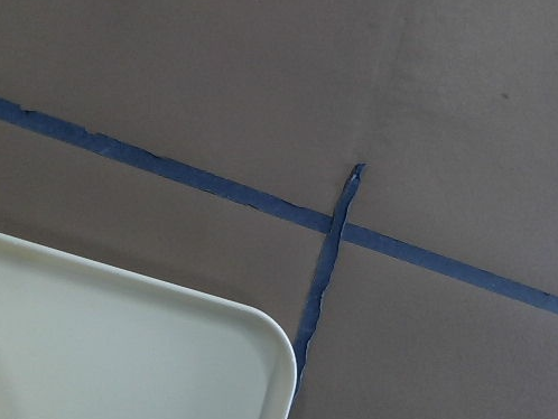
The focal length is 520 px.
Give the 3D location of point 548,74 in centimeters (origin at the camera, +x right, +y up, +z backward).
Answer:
(16.7, 8.4, -32.5)

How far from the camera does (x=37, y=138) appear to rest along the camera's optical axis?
25.3cm

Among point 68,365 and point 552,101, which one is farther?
point 552,101

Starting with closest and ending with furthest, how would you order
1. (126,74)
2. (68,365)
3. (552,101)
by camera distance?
1. (68,365)
2. (126,74)
3. (552,101)

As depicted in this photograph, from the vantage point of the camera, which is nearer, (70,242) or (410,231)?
(70,242)

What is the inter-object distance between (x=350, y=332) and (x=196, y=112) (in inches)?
5.56

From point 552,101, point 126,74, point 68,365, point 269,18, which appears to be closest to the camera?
point 68,365

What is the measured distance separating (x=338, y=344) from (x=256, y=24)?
0.582 feet

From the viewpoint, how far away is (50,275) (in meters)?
0.245

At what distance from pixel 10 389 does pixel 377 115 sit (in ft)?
0.758

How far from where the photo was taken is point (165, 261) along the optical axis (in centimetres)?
25.9

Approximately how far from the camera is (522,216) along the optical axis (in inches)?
12.20

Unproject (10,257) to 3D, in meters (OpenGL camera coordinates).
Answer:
(-0.124, -0.022, -0.241)

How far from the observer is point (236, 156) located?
27.4cm

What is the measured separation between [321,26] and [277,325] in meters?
0.165

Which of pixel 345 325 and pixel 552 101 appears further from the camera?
pixel 552 101

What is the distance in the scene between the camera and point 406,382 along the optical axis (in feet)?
0.923

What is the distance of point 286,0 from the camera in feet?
0.953

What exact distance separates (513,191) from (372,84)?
0.106 m

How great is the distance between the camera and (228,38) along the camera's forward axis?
11.04 inches

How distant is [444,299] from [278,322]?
9.7 centimetres

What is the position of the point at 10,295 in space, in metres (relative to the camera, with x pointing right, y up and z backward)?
(-0.124, -0.040, -0.240)

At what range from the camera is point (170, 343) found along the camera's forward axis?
253 mm
